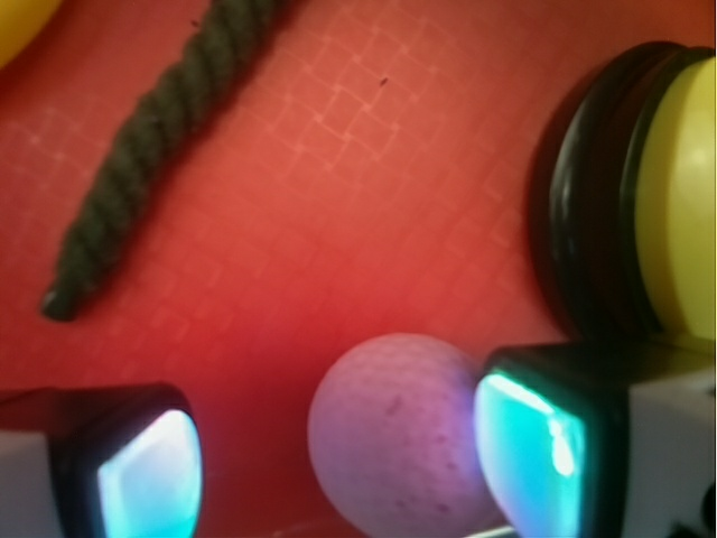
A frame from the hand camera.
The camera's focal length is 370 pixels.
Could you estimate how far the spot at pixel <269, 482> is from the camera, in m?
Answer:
About 0.092 meters.
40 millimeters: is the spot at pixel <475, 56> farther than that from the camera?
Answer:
Yep.
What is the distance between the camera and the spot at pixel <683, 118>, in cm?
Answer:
About 5.8 centimeters.
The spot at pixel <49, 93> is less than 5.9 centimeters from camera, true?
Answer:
Nope.
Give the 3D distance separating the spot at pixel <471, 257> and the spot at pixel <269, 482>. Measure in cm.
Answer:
About 7.6 centimeters.
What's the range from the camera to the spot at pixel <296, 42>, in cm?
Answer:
About 8.4 centimeters.
